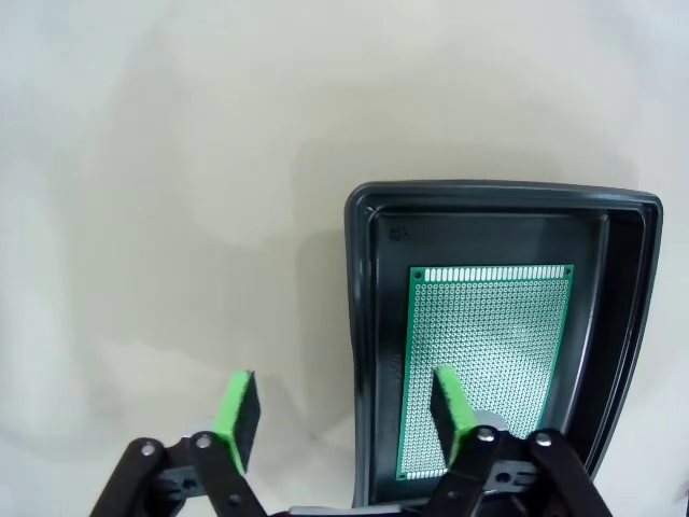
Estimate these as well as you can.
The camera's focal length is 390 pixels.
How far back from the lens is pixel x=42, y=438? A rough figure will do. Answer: About 18 cm
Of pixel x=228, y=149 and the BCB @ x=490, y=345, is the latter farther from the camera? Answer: Yes
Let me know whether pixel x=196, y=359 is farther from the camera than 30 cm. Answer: No
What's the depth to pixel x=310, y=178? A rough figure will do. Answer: About 15 cm
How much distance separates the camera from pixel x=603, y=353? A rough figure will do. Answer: About 16 cm
